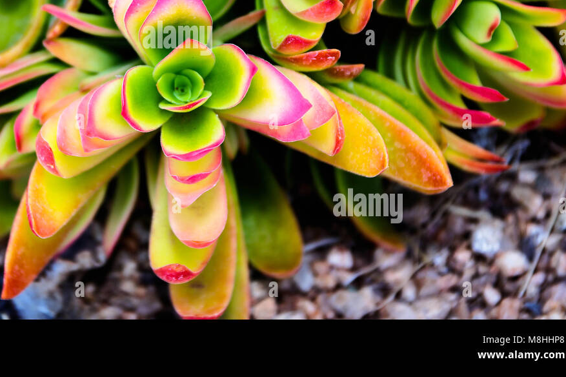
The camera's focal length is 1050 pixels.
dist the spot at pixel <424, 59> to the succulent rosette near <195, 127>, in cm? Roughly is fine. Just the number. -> 9
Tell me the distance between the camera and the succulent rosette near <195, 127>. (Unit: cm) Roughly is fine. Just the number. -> 31
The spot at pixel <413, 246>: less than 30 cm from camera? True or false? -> false
